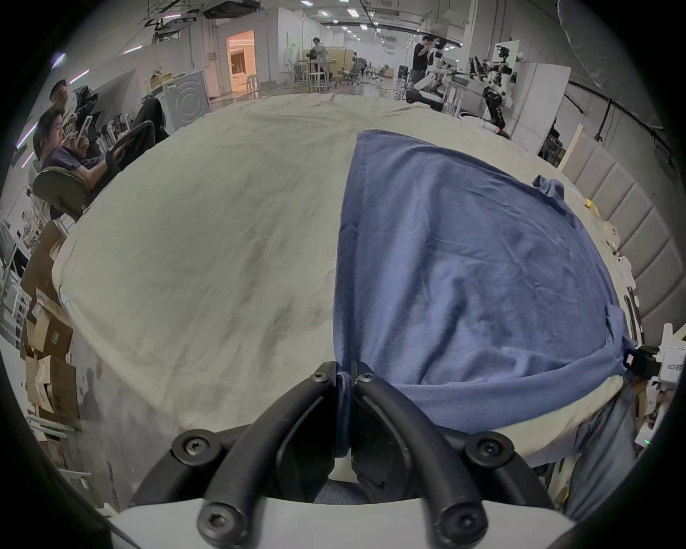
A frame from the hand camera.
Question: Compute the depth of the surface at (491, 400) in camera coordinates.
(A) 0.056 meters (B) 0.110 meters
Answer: B

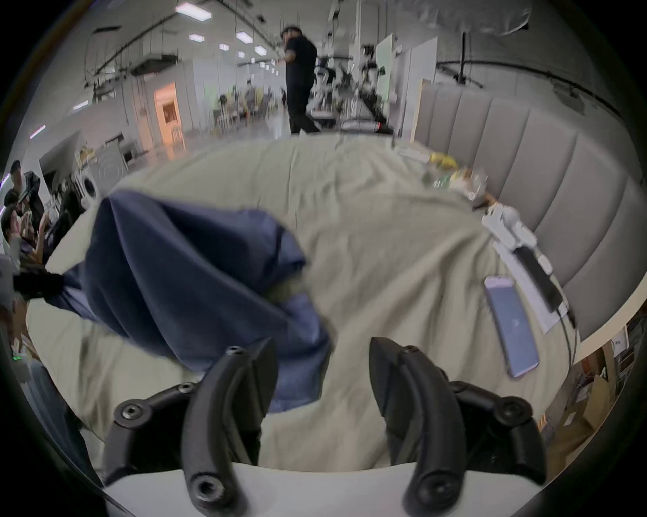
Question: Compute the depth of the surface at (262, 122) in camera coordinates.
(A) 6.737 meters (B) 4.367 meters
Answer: B

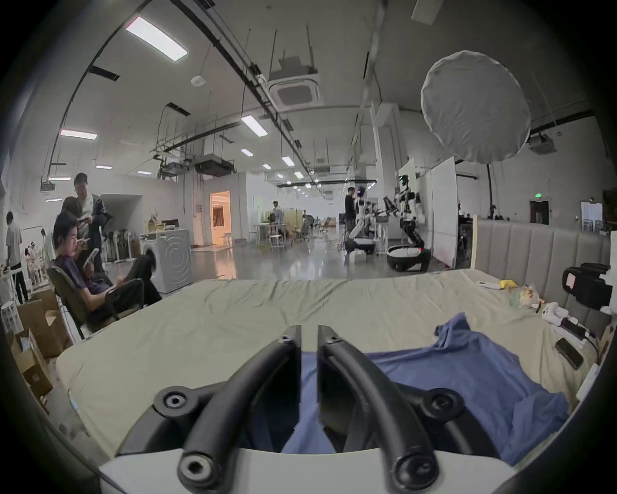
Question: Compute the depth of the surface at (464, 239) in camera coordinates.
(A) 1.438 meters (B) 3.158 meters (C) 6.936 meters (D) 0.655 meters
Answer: B

